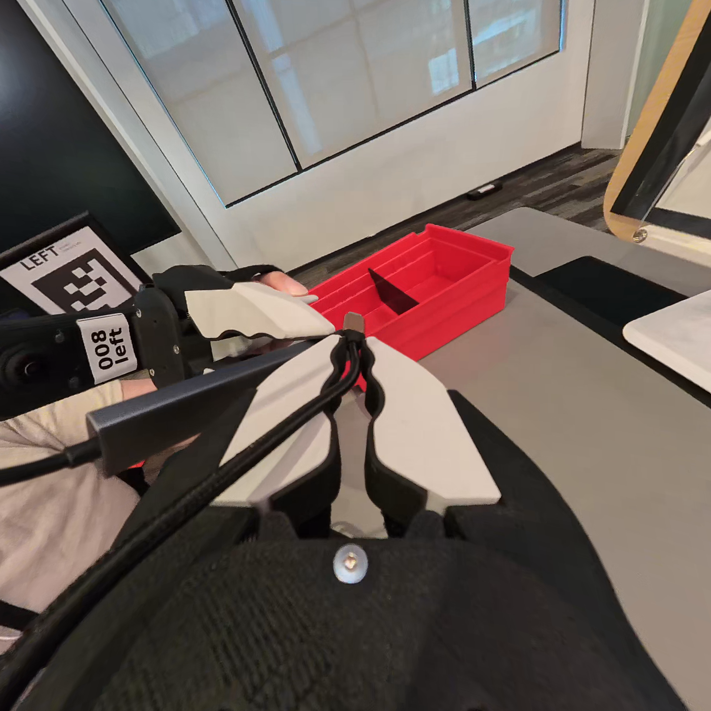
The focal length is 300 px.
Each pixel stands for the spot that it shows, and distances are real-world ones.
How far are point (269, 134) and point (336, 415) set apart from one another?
8.865 feet

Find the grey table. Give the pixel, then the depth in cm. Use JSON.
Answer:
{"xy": [558, 404], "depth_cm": 33.9}

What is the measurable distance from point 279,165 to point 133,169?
1629 millimetres

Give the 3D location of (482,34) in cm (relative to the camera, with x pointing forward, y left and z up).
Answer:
(224.2, -95.3, 240.8)

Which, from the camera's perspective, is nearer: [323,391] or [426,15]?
[323,391]

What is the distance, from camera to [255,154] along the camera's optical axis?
2.391 metres

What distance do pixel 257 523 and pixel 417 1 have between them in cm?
325.3

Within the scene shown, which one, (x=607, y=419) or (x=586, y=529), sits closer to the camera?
(x=586, y=529)

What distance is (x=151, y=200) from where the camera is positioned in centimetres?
116.3

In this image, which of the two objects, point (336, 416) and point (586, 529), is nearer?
point (586, 529)

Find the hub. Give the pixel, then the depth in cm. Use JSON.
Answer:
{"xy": [173, 407], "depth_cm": 9.0}

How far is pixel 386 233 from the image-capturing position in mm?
2890

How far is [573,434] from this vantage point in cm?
31.0

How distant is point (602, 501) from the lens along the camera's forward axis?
263mm

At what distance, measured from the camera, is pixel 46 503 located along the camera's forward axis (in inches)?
11.20

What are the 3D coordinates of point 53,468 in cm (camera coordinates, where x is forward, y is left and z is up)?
(8.0, 8.1, -3.0)

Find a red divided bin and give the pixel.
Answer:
(415, 292)

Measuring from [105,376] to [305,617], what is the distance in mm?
204

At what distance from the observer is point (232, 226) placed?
262.0 cm

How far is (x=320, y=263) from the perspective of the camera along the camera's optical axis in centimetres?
293.8
